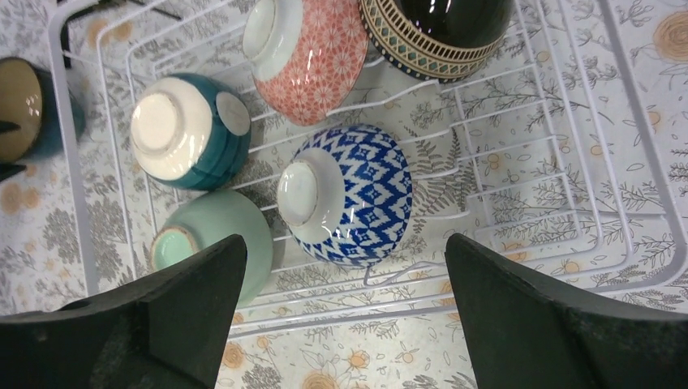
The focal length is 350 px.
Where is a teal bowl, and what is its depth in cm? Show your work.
Position in the image: (191, 134)
Endpoints: (176, 187), (204, 76)
Apparent size = sqrt((204 - 176)**2 + (187 - 76)**2) = 114 px
True size ~ 10.3 cm
Distance = focal length * true size / apparent size = 350 * 10.3 / 114 = 31.6 cm
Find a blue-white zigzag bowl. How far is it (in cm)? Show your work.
Position in the image: (357, 194)
Endpoints: (344, 126), (344, 266)
Apparent size = 266 - 126 = 140 px
True size ~ 10.1 cm
Distance = focal length * true size / apparent size = 350 * 10.1 / 140 = 25.2 cm
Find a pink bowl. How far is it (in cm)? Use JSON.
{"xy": [313, 61], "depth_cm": 24.1}
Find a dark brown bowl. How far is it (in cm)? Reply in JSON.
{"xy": [438, 28], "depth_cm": 21.8}
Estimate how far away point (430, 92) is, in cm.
32.1
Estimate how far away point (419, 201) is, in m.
0.322
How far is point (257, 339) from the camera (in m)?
0.369
